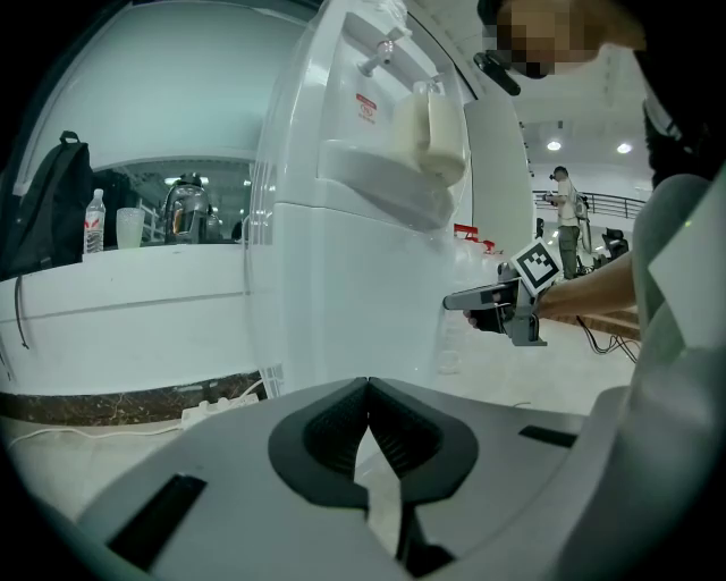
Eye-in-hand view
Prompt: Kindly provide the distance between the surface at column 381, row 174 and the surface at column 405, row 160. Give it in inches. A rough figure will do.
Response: 1

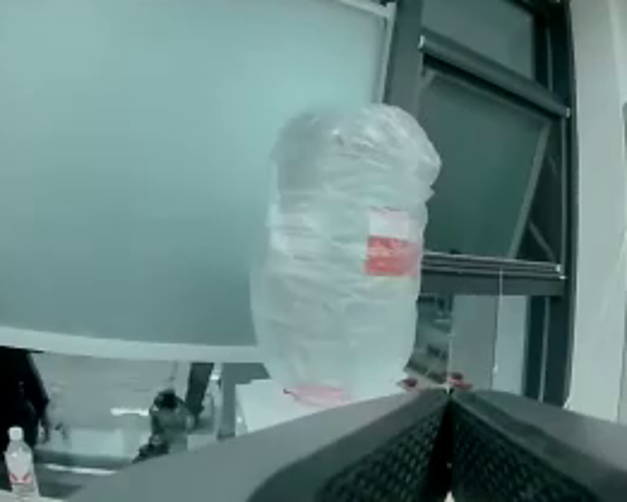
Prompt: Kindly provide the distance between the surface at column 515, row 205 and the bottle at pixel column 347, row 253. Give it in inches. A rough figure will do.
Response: 47

